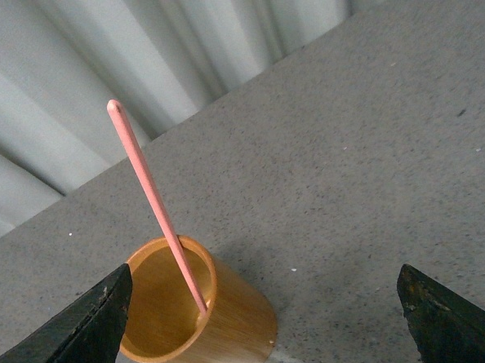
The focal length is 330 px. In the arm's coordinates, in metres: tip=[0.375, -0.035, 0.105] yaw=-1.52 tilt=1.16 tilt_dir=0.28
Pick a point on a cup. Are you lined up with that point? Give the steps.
Cup: at (228, 342)
Going straight down, the gripper lands at: (357, 356)
Error right in the image ~ -0.066 m
Error up in the image ~ 0.001 m
Image right, in the arm's axes = (cos(yaw), sin(yaw)) = (cos(-1.52), sin(-1.52)) = (0.051, -0.999)
Image up, in the arm's axes = (-sin(yaw), cos(yaw)) = (0.999, 0.051)
Move = error right * image right + error up * image up = -0.066 * (0.051, -0.999) + 0.001 * (0.999, 0.051) = (-0.002, 0.066) m
New position = tip + move = (0.375, -0.035) + (-0.002, 0.066) = (0.373, 0.031) m
Length of the move = sqrt((-0.002)**2 + 0.066**2) = 0.066 m
Lined up (within 0.02 m)? 0.066 >= 0.02, so no
